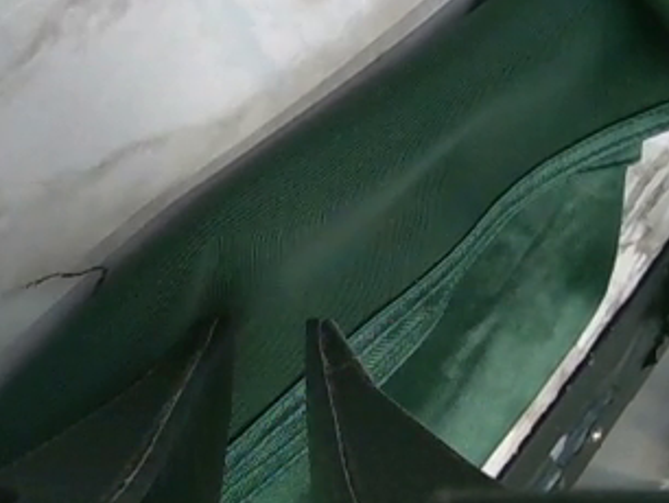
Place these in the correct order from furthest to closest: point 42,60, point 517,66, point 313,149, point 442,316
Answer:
point 442,316
point 517,66
point 313,149
point 42,60

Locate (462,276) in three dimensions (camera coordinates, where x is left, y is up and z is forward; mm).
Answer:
(-34, -7, 230)

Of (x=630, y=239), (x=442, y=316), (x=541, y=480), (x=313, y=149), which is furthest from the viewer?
(x=541, y=480)

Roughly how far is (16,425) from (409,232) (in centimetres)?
9.2

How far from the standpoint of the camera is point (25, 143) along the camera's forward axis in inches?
4.09

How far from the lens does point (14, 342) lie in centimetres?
11.7

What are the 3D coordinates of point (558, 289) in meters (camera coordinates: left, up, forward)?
(-0.073, -0.012, 0.282)

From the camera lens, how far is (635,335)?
0.489 metres

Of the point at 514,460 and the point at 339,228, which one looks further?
the point at 514,460

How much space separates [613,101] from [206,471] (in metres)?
0.147

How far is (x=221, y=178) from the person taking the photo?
138mm

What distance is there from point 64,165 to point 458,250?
0.110 m

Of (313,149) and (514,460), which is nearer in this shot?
(313,149)

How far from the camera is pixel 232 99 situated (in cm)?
13.2

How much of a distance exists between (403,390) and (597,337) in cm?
22.2

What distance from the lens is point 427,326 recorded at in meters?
0.209

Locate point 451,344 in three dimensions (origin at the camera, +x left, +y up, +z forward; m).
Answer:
(-0.033, -0.026, 0.243)

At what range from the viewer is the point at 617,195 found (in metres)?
0.280

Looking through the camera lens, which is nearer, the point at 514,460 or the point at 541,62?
the point at 541,62

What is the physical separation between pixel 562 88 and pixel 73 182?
12.9 centimetres

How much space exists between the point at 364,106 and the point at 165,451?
8.8 cm

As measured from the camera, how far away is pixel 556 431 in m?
0.439

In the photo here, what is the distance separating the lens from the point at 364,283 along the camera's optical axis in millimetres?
179
